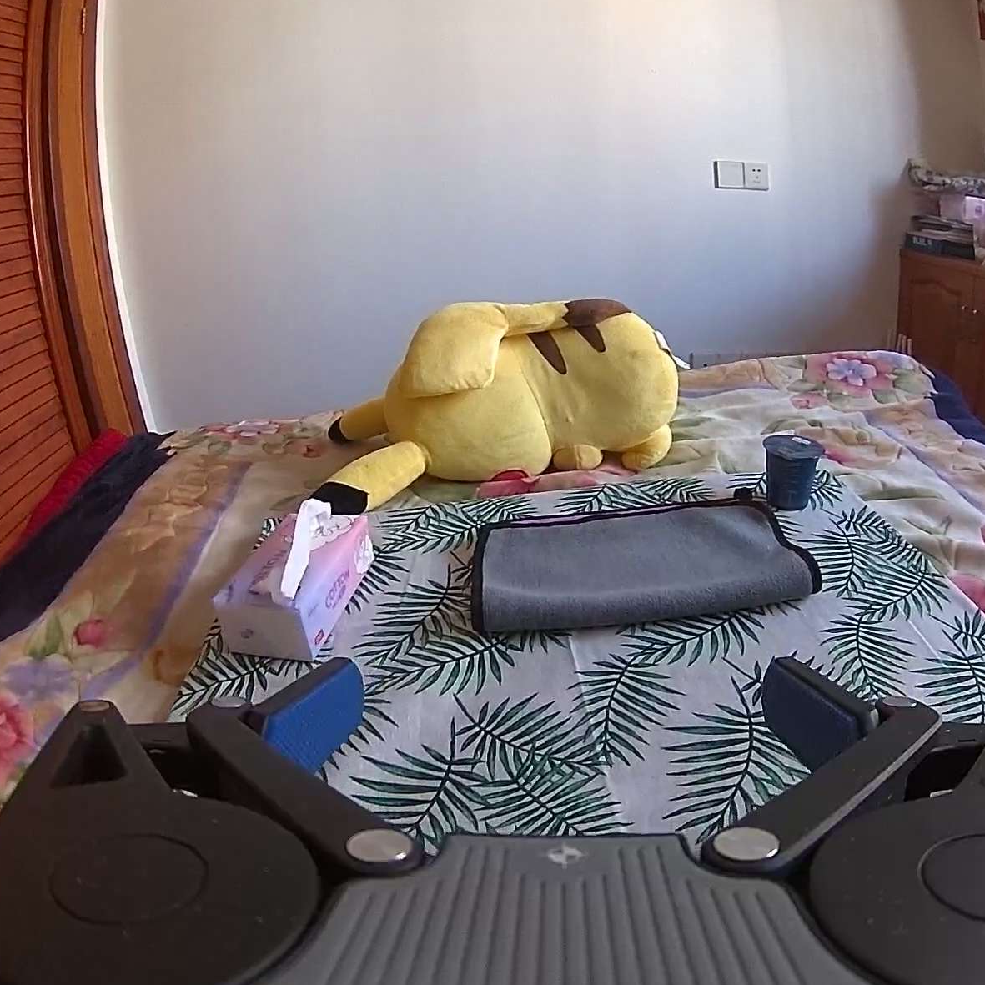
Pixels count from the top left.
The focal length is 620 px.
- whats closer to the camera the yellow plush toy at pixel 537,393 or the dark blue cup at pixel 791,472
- The dark blue cup.
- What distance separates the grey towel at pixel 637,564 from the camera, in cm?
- Around 54.1 cm.
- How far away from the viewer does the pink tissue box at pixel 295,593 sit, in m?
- Around 0.439 m.
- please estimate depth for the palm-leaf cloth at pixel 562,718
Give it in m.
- Around 0.394 m.
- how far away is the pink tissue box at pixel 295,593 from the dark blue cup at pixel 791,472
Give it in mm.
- Around 483 mm.
